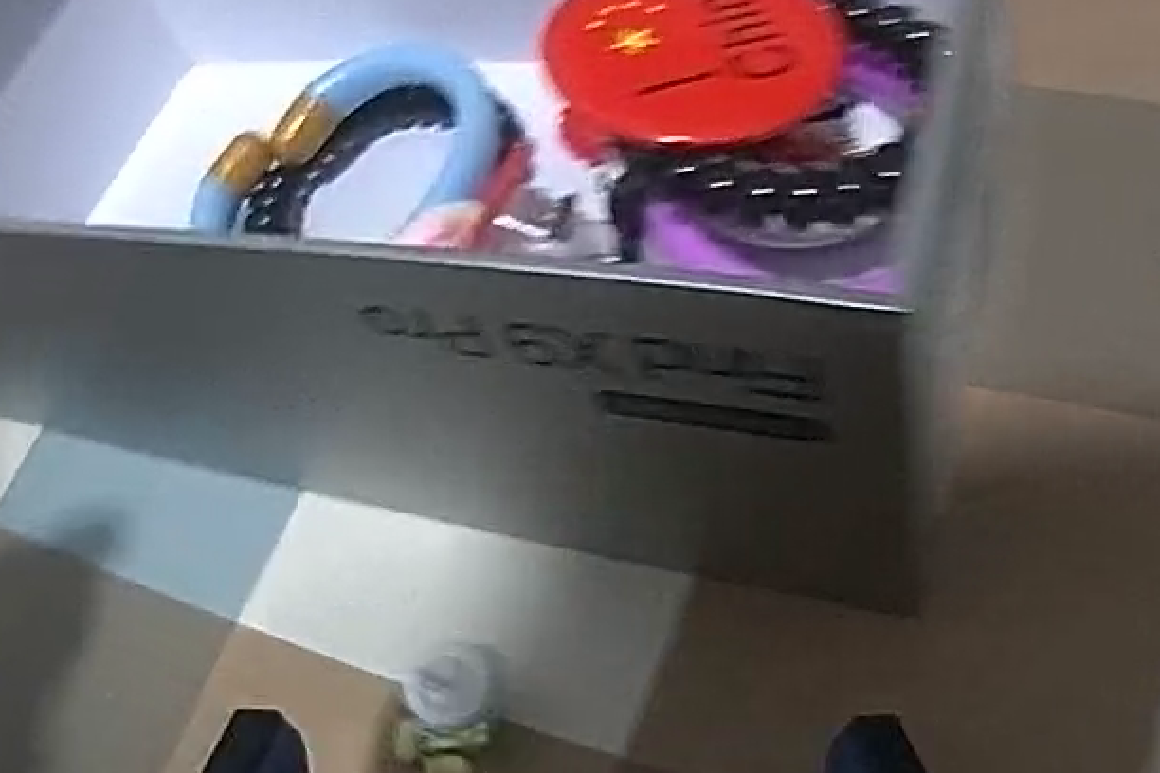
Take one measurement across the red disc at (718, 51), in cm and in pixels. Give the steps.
Physical size: about 4.1 cm
Opposite edges: (543, 51), (842, 51)
Size in the image = 842 - 543 = 299 px
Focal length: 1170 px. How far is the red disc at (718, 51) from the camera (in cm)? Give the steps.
Distance from the camera = focal length * physical size / size in the image = 1170 * 4.1 / 299 = 16.0 cm
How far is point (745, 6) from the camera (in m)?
0.156
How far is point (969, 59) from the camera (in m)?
0.111
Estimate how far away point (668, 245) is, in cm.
16.0
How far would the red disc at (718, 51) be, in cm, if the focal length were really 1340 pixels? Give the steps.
Distance from the camera = focal length * physical size / size in the image = 1340 * 4.1 / 299 = 18.4 cm
